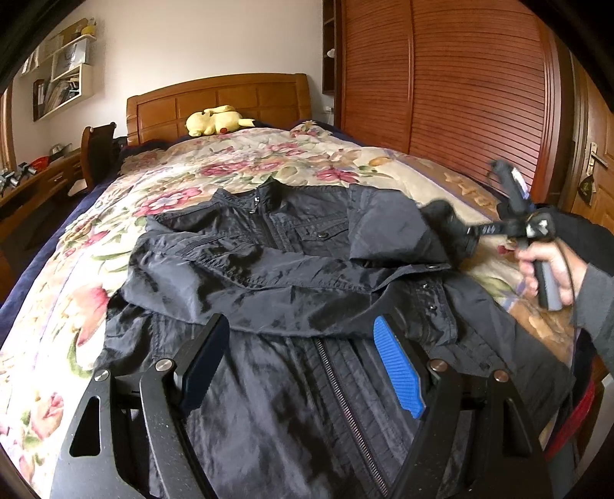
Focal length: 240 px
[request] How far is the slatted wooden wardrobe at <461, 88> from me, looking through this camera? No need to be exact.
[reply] About 22 inches
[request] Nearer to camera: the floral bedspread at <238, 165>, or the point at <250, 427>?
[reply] The point at <250, 427>
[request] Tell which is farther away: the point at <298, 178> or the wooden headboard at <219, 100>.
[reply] The wooden headboard at <219, 100>
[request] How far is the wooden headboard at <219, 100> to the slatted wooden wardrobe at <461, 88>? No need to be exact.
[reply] About 60 inches
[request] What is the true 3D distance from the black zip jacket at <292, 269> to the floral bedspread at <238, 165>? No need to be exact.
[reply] About 28 inches
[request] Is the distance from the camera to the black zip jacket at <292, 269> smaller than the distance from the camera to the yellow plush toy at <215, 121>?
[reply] Yes
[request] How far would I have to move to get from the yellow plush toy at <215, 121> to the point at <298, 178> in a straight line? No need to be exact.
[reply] About 42 inches
